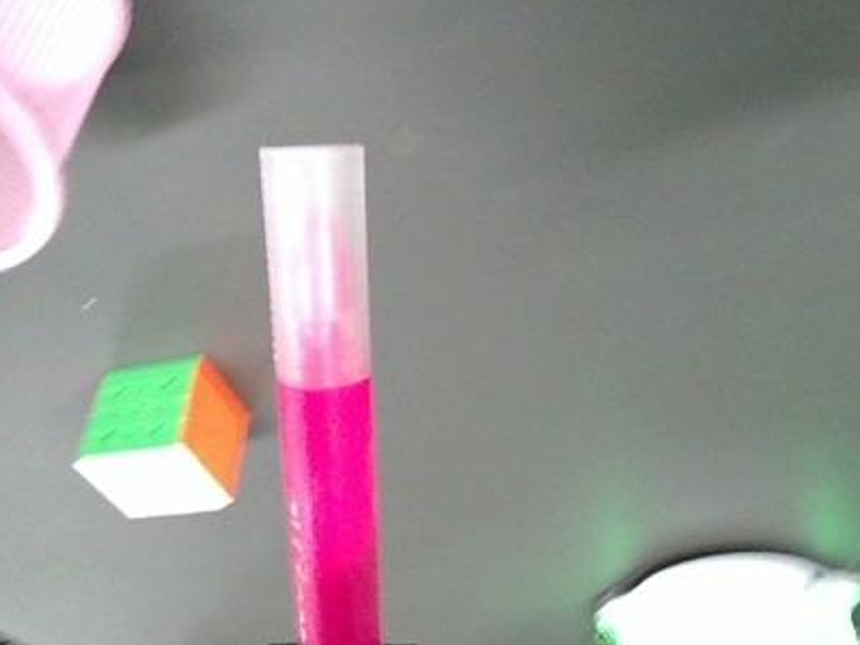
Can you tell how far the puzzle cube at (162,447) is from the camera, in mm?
420 millimeters

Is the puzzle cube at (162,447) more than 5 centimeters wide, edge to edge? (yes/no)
Yes

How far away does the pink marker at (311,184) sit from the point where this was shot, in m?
0.121 meters

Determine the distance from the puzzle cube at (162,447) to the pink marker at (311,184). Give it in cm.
32.1 centimeters

